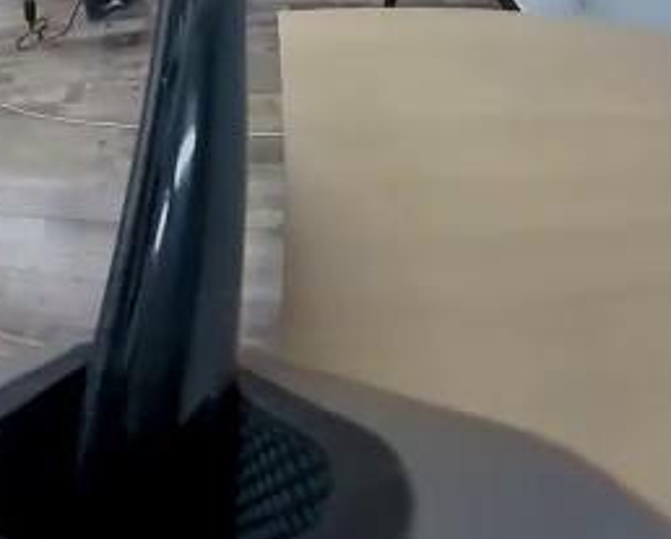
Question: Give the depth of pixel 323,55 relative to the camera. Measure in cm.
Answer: Roughly 36.3 cm

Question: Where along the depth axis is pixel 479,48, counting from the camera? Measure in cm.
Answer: Roughly 39.1 cm

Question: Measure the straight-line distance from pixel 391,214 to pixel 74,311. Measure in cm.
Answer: Roughly 99.6 cm

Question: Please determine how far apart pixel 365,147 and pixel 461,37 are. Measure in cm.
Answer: Roughly 18.4 cm

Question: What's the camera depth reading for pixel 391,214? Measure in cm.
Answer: Roughly 32.0 cm

